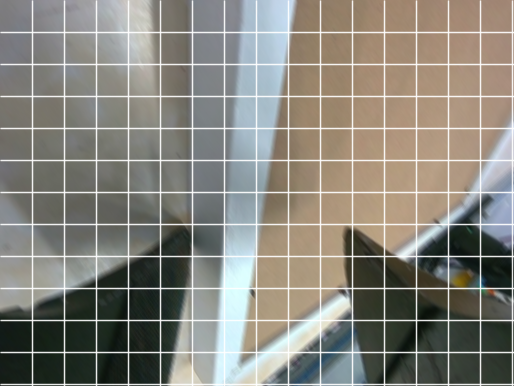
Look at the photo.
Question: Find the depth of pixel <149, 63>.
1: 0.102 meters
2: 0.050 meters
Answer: 1

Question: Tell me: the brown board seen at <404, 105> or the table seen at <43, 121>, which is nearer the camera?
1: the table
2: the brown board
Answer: 1

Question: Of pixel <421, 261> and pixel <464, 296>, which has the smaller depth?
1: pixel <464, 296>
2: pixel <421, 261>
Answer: 1

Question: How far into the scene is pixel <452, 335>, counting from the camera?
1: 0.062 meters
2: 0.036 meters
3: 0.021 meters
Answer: 1

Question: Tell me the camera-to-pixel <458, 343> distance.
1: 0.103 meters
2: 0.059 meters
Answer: 2

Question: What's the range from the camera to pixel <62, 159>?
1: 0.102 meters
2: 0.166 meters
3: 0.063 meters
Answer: 1

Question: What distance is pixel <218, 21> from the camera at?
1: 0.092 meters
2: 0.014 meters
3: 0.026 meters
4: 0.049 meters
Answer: 1

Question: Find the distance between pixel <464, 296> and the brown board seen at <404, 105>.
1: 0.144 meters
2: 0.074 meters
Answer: 1

